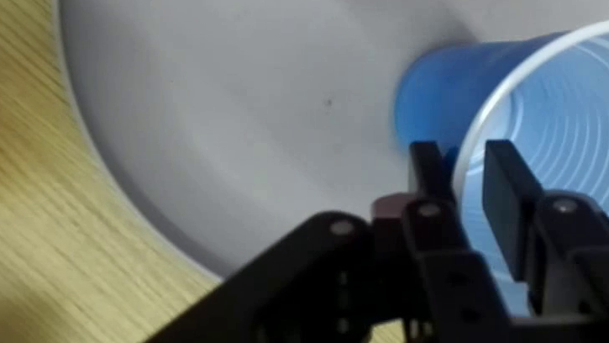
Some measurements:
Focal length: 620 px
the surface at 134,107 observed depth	26.6cm
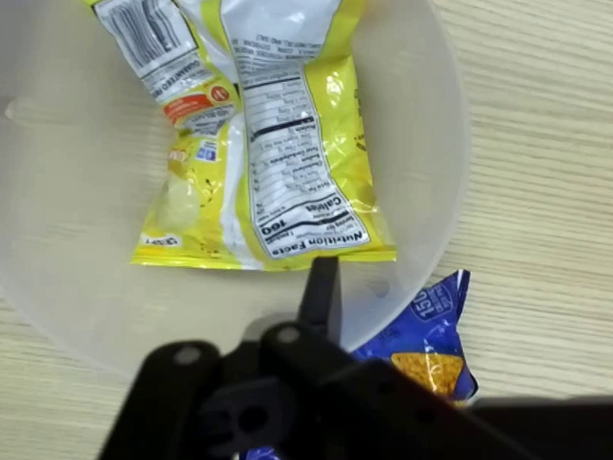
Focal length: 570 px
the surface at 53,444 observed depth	33.2cm
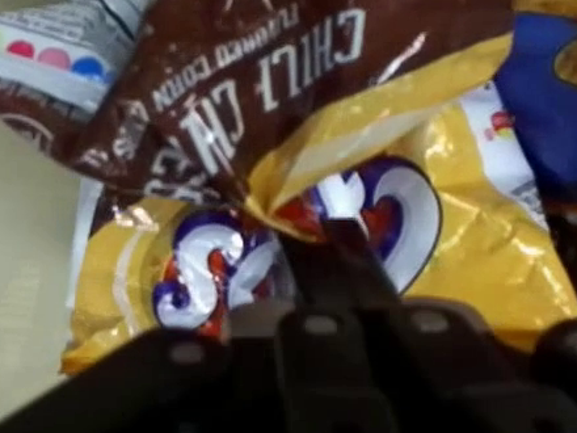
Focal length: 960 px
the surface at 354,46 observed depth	15.0cm
